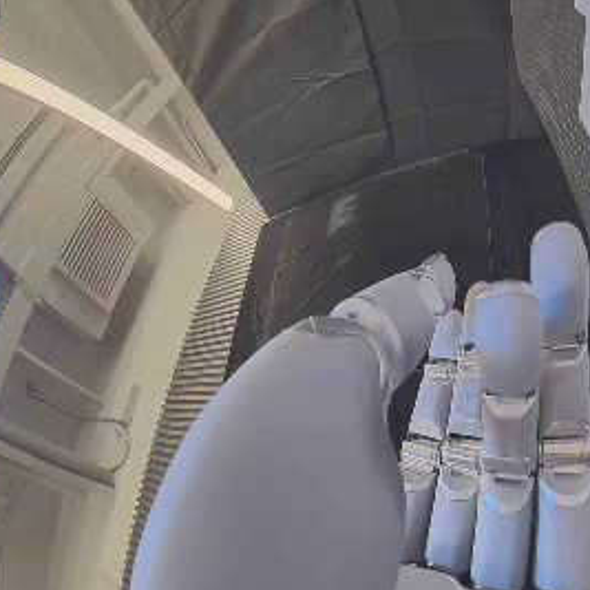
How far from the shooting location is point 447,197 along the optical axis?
37.18 inches

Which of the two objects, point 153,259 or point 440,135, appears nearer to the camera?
point 440,135

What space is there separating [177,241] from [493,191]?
1908 mm

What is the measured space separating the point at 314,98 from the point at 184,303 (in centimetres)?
109.7

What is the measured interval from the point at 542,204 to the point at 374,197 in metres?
0.609

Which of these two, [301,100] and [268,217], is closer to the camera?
[301,100]

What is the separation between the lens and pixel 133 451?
1.416 meters

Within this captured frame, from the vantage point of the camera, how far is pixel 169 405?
4.452ft

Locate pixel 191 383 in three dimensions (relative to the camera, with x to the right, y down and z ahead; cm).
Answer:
(-47.7, 29.6, 131.0)

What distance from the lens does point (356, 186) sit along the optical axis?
1240 mm

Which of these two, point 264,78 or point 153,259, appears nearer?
point 264,78

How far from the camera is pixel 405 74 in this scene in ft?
3.025

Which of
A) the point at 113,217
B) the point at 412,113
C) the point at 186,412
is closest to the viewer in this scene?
the point at 412,113

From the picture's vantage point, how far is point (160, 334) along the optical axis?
5.562 ft

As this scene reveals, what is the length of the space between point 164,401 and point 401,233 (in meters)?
1.224

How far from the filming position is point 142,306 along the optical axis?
1.935 m

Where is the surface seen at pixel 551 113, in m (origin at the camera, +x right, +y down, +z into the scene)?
(0.367, -0.257, 0.335)

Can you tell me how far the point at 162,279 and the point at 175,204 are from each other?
2.010 ft

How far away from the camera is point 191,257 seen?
1889 millimetres

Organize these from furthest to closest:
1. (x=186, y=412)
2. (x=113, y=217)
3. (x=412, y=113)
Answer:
(x=113, y=217) > (x=186, y=412) > (x=412, y=113)

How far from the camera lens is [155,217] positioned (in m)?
2.176

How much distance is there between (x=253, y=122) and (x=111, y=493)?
5.280 feet

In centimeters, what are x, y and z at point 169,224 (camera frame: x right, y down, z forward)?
(-97.0, -46.1, 228.1)
